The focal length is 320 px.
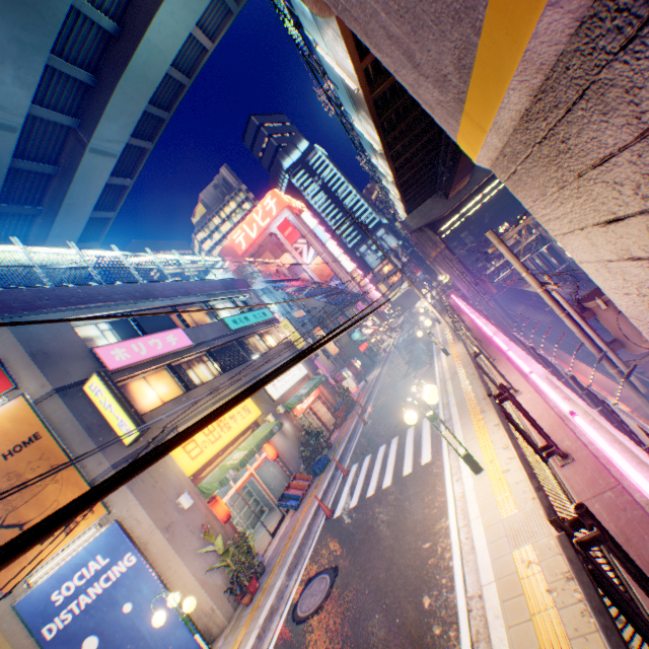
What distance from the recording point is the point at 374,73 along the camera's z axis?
9.72 meters

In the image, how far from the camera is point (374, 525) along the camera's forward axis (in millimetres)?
8820

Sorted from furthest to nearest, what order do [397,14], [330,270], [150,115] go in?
[330,270]
[150,115]
[397,14]

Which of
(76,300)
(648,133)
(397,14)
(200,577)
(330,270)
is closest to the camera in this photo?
(648,133)

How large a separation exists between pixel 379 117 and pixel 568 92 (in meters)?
11.6

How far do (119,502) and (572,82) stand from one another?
12.7 meters

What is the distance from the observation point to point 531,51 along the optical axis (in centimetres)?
179

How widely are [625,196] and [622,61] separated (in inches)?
37.2

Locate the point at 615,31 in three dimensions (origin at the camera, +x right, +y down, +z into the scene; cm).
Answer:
(126, -126, 140)

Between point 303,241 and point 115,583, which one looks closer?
point 115,583

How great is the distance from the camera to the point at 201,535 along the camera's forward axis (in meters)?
10.5

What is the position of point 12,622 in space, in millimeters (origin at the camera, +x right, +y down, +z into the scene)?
(-7913, 7552, 8234)

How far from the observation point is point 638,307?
309 centimetres

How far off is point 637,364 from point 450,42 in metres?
9.11

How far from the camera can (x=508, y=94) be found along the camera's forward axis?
7.35ft

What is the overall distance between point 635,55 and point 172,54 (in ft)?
80.9

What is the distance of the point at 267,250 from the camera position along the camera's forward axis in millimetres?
60094

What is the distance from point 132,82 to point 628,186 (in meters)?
24.5

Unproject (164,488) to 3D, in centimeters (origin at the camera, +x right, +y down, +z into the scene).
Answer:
(-523, 536, 1062)

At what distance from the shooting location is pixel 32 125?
1830cm

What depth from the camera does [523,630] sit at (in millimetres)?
4035

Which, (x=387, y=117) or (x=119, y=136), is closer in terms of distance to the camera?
(x=387, y=117)
